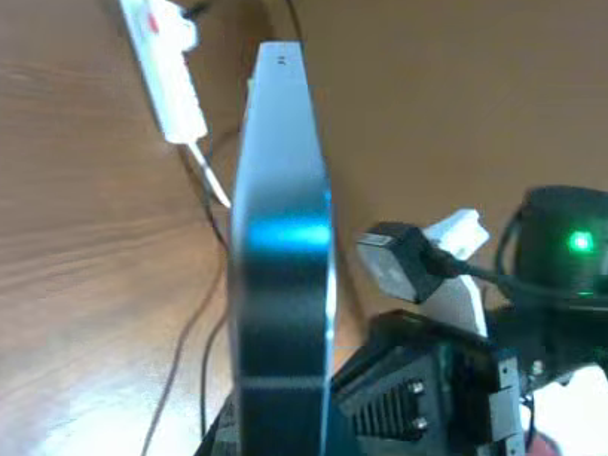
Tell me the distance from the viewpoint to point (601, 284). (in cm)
From the look of it, point (601, 284) is 27.6 centimeters from the camera.
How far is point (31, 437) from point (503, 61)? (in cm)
Measured in 3D, the distance from point (31, 437) to point (503, 61) is 82.3 centimeters.
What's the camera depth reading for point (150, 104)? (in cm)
The z-distance from the camera to point (150, 104) is 54.3 centimeters.
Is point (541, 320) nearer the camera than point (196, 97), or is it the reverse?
Between point (541, 320) and point (196, 97), the one more in the foreground is point (541, 320).
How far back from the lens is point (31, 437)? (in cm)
From where the picture was taken, point (31, 437) is about 32.4 centimeters away.
